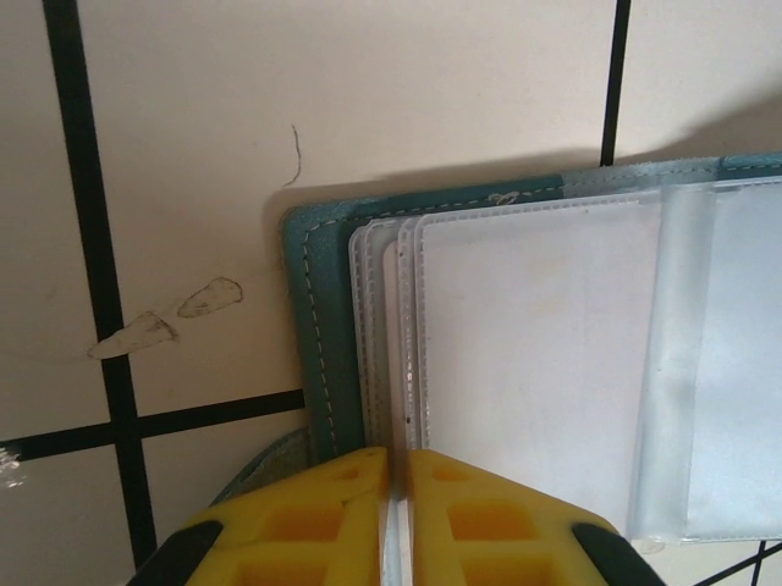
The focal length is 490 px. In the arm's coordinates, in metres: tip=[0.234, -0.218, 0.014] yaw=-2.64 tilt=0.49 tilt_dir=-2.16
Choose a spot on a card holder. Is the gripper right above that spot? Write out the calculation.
Card holder: pixel (319, 330)
Spot straight below the gripper: (380, 452)
Offset right in the picture: about -0.013 m
Offset up in the picture: about 0.029 m
Picture right, in the arm's axes = (cos(yaw), sin(yaw)) = (cos(-2.64), sin(-2.64)) = (-0.877, -0.481)
Picture up, in the arm's axes = (-sin(yaw), cos(yaw)) = (0.481, -0.877)
Move = offset right * picture right + offset up * picture up = -0.013 * (-0.877, -0.481) + 0.029 * (0.481, -0.877) = (0.025, -0.019) m
Target = tip + move = (0.234, -0.218) + (0.025, -0.019) = (0.259, -0.237) m
Length of the move = sqrt(0.025^2 + (-0.019)^2) = 0.031 m
Lined up (within 0.02 m)? 0.031 >= 0.02, so no
